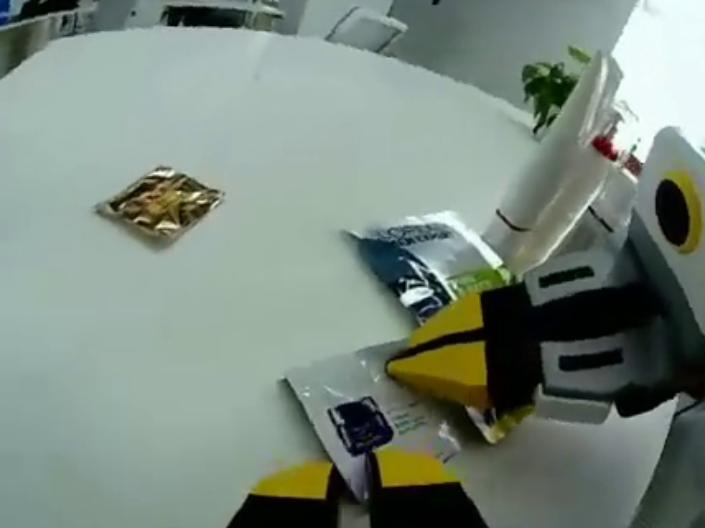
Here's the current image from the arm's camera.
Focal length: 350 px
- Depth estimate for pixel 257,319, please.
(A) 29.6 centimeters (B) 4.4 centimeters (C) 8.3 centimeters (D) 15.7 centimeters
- D
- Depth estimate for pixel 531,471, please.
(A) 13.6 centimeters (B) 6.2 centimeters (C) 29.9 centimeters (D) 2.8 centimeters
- A
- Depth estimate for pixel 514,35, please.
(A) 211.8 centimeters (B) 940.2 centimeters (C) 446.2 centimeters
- A
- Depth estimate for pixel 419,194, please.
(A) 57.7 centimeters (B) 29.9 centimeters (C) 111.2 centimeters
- B
